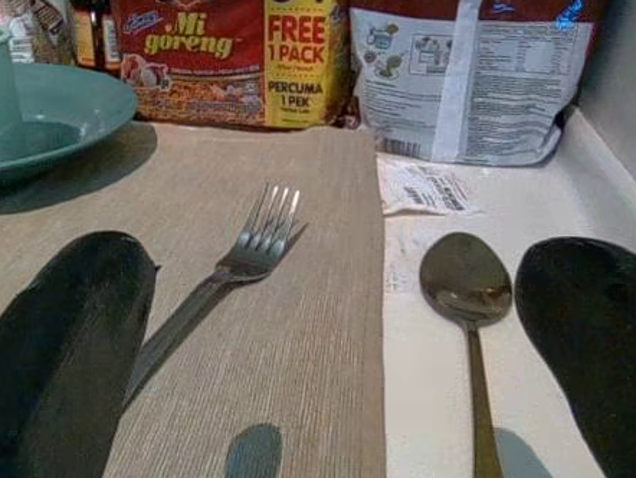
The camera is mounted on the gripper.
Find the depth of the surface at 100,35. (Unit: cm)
About 48.3 centimeters from the camera.
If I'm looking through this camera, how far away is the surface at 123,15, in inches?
Somewhere near 16.8 inches.
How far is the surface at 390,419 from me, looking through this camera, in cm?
That's 20.1 centimeters.
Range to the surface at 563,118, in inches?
The surface at 563,118 sits about 16.0 inches away.
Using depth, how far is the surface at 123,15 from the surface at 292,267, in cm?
Best guess: 27.4 centimeters.
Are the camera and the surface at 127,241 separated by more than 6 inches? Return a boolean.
False
